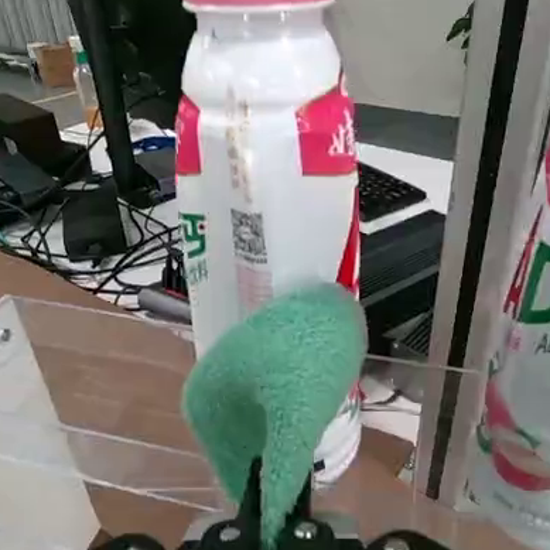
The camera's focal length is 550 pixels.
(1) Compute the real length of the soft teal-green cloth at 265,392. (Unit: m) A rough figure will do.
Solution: ~0.06 m.
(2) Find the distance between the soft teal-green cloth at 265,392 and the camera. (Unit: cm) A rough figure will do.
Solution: ~14 cm.
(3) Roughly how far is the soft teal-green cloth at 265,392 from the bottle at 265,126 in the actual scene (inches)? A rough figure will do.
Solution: ~3 in.
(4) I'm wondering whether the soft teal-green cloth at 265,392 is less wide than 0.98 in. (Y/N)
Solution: N.
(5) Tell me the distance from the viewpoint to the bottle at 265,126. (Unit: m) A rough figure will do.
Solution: ~0.14 m.
